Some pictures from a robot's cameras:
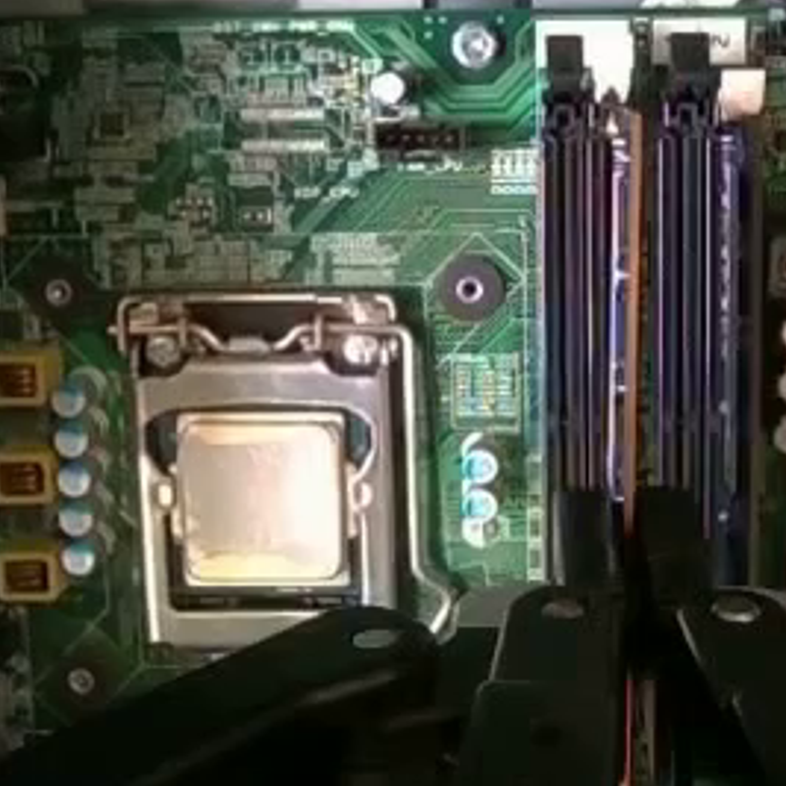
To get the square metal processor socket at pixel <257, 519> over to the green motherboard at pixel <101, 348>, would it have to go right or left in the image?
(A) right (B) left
B
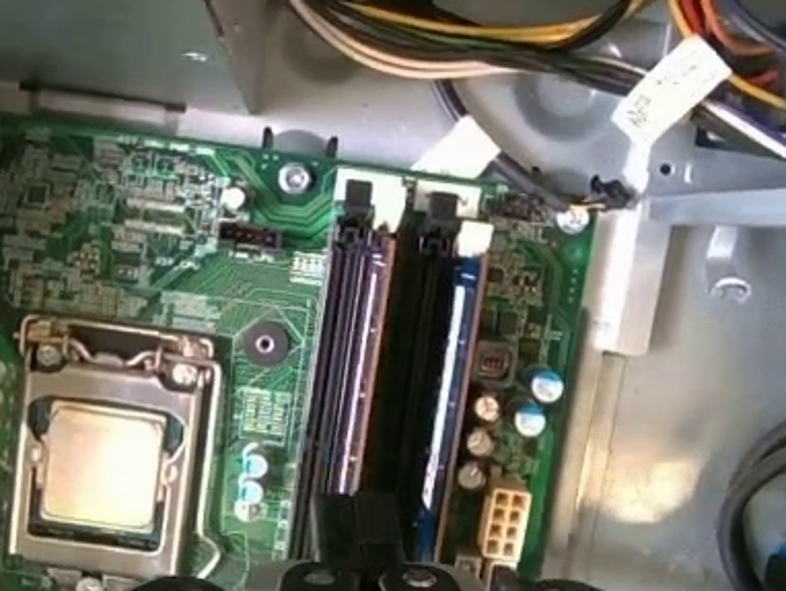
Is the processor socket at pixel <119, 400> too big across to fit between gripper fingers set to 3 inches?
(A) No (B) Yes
A
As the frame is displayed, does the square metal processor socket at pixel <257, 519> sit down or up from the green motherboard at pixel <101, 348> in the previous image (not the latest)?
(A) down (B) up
A
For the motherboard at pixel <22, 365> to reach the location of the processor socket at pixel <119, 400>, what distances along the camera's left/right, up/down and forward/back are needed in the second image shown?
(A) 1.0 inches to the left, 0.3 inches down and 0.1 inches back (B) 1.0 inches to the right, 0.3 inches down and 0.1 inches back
B
